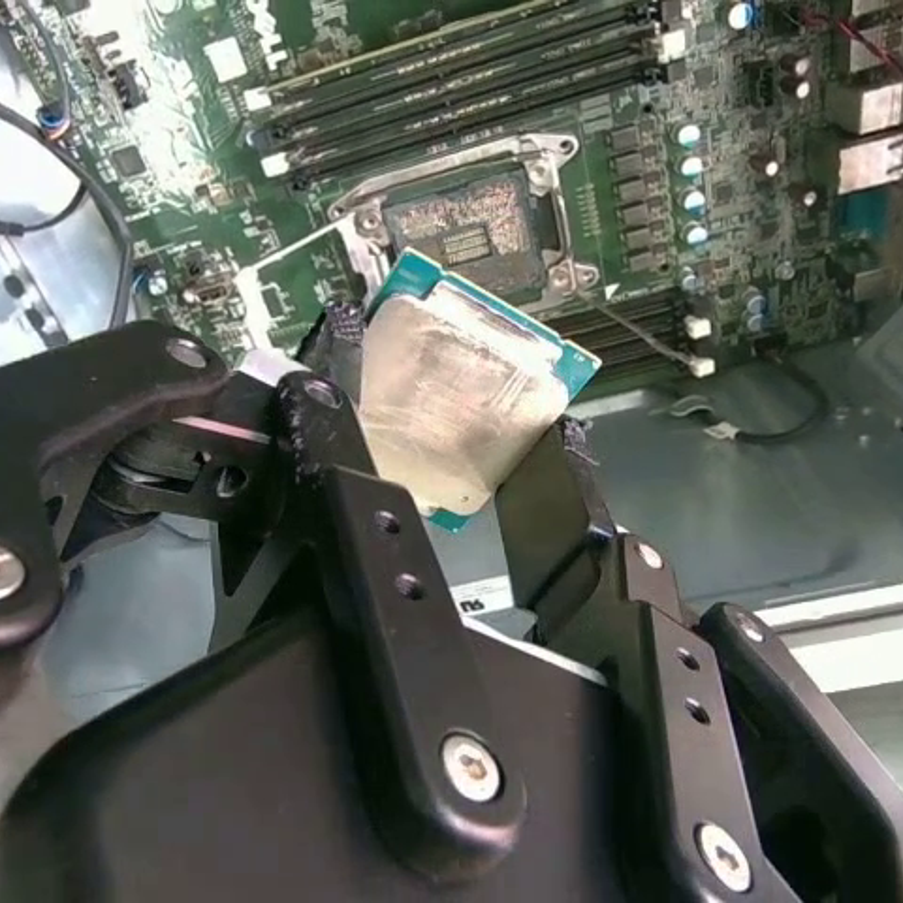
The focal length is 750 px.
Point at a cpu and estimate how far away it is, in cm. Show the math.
Position in the image: (465, 386)
Edge pixels: (361, 345), (530, 447)
Apparent span = √((530 - 361)² + (447 - 345)²) = 197 px
Real span ≈ 4.0 cm
Distance from the camera = focal length × real span / apparent span = 750 × 4.0 / 197 = 15.2 cm
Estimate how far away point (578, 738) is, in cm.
8.1
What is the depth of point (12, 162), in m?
0.311
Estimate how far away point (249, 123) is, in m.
0.288
